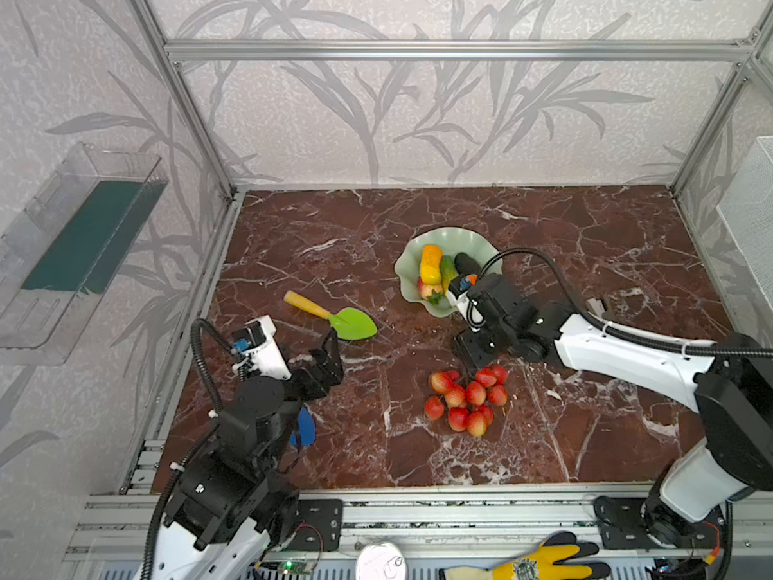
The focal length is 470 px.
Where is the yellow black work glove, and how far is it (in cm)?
(549, 578), 69.3 cm
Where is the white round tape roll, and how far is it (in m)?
(381, 567), 0.672 m
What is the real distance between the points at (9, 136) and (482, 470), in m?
0.87
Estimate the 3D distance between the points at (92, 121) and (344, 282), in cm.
54.6
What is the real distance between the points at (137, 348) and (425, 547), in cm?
64.0
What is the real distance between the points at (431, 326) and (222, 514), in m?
0.53
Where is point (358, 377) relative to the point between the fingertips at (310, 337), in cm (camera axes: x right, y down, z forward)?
5.0, 11.4, 16.1
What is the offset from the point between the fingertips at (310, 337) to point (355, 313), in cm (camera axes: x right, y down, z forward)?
3.0, 0.5, 24.5
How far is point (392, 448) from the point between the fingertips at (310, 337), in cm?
25.9
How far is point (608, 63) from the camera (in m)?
1.02
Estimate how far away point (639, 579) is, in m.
0.72
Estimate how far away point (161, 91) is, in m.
0.99
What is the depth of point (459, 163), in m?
1.22
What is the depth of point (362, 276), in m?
1.07
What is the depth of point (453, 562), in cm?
72.9
